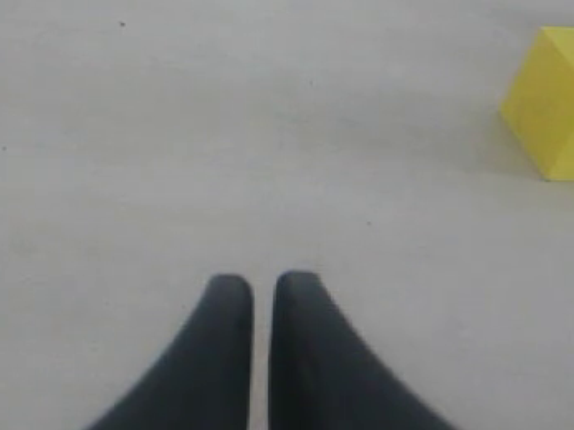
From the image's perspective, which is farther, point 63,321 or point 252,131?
point 252,131

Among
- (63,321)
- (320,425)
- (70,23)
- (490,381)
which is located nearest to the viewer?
(320,425)

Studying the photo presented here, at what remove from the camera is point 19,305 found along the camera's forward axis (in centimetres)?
31.1

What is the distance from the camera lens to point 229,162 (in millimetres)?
397

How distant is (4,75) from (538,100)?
0.941 ft

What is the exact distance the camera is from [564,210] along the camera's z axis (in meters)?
0.43

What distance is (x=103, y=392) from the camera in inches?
11.49

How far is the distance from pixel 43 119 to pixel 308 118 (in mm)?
138

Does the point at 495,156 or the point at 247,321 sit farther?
the point at 495,156

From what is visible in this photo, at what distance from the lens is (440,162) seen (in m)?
0.43

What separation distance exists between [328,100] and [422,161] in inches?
2.57

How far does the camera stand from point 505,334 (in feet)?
1.16

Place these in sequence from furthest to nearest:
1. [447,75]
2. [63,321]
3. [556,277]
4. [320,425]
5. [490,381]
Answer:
[447,75], [556,277], [490,381], [63,321], [320,425]

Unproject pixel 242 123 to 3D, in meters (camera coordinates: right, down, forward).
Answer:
(-0.023, -0.048, 0.423)

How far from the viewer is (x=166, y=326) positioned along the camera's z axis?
0.32 m

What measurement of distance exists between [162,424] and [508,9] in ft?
1.88

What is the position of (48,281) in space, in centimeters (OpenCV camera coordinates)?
(-9.3, 2.6, 32.2)

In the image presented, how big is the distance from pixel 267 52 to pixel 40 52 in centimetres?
13.1

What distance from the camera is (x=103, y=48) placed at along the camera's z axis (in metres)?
0.45

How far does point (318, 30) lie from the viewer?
1.680 ft

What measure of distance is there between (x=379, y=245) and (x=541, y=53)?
0.16 metres

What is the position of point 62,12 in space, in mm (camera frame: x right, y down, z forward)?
(-131, -118, 464)
